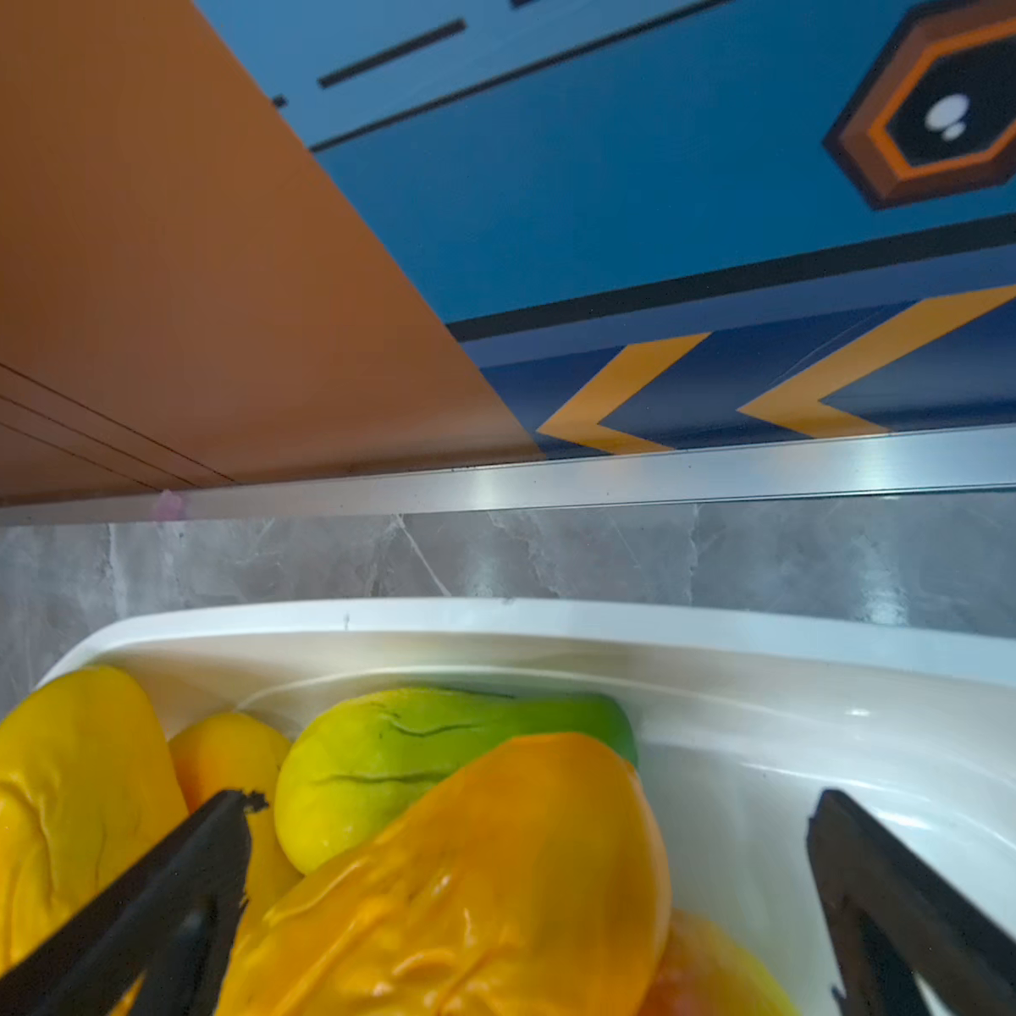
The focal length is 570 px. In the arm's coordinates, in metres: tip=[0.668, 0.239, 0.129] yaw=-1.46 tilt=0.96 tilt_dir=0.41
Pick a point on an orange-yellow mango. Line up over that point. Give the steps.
Orange-yellow mango: at (480, 888)
Spot straight below the gripper: (580, 813)
Offset right in the image ≈ -0.015 m
Offset up in the image ≈ -0.012 m
Image right, in the arm's axes = (cos(yaw), sin(yaw)) = (cos(-1.46), sin(-1.46)) = (0.111, -0.994)
Image up, in the arm's axes = (-sin(yaw), cos(yaw)) = (0.994, 0.111)
Move = offset right · image right + offset up · image up = -0.015 · (0.111, -0.994) + (-0.012) · (0.994, 0.111) = (-0.014, 0.014) m
New position = tip + move = (0.668, 0.239) + (-0.014, 0.014) = (0.654, 0.253) m
Distance to move = √((-0.014)² + 0.014²) = 0.01980 m
Lined up already (within 0.02 m)? 0.01980 < 0.02, so yes
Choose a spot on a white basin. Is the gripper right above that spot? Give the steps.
White basin: at (614, 620)
Spot straight below the gripper: (580, 813)
Offset right in the image ≈ 0.009 m
Offset up in the image ≈ 0.037 m
Image right, in the arm's axes = (cos(yaw), sin(yaw)) = (cos(-1.46), sin(-1.46)) = (0.111, -0.994)
Image up, in the arm's axes = (-sin(yaw), cos(yaw)) = (0.994, 0.111)
Move = offset right · image right + offset up · image up = 0.009 · (0.111, -0.994) + 0.037 · (0.994, 0.111) = (0.038, -0.005) m
New position = tip + move = (0.668, 0.239) + (0.038, -0.005) = (0.706, 0.234) m
Distance to move = √(0.038² + (-0.005)²) = 0.038 m
Lined up (within 0.02 m)? 0.038 ≥ 0.02, so no
